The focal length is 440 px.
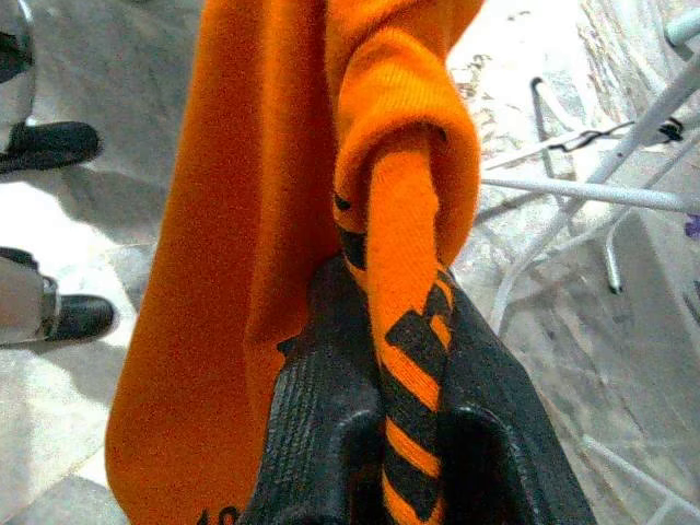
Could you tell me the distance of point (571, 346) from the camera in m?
1.05

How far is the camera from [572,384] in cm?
103.8

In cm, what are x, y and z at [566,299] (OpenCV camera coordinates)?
(52.0, 9.8, 107.0)

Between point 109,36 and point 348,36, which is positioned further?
point 109,36

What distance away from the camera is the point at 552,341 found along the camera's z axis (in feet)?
3.40

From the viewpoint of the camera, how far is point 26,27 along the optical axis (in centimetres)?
41.0

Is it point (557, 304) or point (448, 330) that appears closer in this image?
point (448, 330)

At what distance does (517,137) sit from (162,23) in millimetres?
831

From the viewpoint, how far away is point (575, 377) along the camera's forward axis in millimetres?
1044

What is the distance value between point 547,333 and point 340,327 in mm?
1084

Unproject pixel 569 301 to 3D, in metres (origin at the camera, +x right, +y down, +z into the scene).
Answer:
(0.529, 0.104, 1.073)

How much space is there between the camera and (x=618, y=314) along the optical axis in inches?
44.52

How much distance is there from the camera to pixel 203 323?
4.15 inches

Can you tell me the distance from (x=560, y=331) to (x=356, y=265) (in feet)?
3.65

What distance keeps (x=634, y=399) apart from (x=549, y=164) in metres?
0.63

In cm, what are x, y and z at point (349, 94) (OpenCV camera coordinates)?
(0.0, -2.2, 6.0)

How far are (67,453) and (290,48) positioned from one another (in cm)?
76.3

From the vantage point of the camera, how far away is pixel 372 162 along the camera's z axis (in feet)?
0.19

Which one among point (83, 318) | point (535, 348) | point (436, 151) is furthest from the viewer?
point (535, 348)

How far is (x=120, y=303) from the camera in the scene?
2.312 feet

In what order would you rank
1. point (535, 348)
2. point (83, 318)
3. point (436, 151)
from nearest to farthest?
point (436, 151), point (83, 318), point (535, 348)

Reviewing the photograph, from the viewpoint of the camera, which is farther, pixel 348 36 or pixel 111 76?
pixel 111 76

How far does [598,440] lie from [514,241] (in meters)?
0.51
